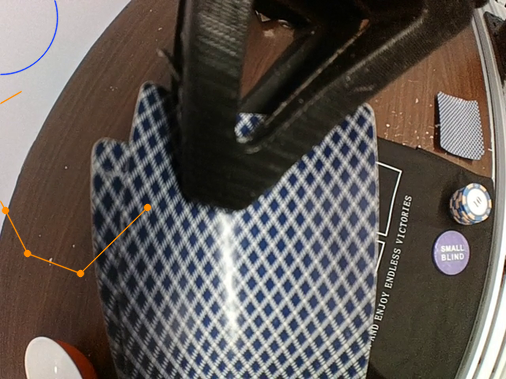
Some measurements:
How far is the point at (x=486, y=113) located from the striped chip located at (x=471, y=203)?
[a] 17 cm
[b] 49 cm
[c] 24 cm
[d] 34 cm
[a] 17 cm
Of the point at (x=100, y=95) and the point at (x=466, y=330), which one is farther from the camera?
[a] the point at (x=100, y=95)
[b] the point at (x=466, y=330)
[a] the point at (x=100, y=95)
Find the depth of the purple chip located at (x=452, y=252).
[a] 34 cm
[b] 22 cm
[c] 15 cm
[b] 22 cm
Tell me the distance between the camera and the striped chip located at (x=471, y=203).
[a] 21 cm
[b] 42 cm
[a] 21 cm
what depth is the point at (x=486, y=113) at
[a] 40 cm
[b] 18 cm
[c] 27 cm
[c] 27 cm
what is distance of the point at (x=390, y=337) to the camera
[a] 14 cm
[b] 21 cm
[b] 21 cm
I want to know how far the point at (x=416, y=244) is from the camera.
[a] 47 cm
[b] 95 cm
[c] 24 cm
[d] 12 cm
[c] 24 cm
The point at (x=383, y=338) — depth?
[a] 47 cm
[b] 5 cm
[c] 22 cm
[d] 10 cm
[c] 22 cm
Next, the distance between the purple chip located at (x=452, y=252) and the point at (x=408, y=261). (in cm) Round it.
5 cm
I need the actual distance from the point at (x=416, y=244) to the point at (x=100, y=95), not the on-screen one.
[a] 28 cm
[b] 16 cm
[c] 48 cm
[c] 48 cm
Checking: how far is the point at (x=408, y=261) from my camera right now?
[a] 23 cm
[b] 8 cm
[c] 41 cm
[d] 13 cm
[a] 23 cm
